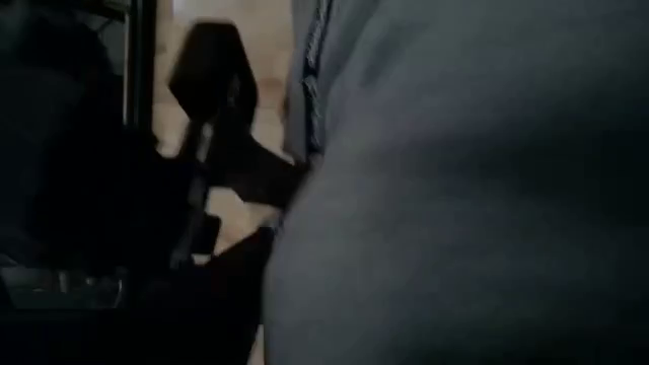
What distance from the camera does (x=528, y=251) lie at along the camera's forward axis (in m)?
0.044

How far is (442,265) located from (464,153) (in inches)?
0.66

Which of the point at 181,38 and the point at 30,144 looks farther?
the point at 181,38

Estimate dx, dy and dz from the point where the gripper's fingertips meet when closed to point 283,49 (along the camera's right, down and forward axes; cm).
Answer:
(-4.5, -12.4, 14.9)

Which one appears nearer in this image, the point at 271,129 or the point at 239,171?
the point at 239,171

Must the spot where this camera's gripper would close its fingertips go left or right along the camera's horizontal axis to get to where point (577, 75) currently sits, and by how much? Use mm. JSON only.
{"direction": "right", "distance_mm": 23}

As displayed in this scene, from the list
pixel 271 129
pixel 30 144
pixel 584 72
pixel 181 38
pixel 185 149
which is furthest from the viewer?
pixel 181 38

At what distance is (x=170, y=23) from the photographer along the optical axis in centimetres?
43.9

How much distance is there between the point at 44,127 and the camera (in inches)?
3.68

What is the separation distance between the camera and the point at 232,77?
0.543 ft

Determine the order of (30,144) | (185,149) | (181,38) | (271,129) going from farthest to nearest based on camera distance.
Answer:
(181,38)
(271,129)
(185,149)
(30,144)

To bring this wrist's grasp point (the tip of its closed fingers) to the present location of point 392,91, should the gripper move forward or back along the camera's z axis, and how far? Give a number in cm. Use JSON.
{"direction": "back", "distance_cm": 4.9}

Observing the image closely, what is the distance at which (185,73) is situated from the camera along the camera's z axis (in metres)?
0.153

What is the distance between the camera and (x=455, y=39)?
0.053 metres

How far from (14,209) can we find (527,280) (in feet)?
0.395

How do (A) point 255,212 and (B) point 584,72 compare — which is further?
(A) point 255,212

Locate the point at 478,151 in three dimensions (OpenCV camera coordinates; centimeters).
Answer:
(2.2, -0.5, 4.8)

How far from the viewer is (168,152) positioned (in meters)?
0.460

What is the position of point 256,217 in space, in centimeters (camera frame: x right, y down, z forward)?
(-6.4, 2.9, 29.5)

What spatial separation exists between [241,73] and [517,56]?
148 millimetres

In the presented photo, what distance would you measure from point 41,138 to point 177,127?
1.184 feet

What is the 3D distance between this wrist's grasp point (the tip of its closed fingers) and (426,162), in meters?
0.061

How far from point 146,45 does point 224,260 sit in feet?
1.750

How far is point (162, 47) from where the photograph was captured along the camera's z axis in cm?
46.5

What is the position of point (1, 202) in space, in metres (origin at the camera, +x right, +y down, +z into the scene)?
(-0.087, 0.005, 0.088)

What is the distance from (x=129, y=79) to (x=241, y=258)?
55.2cm

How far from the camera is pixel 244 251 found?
0.089 meters
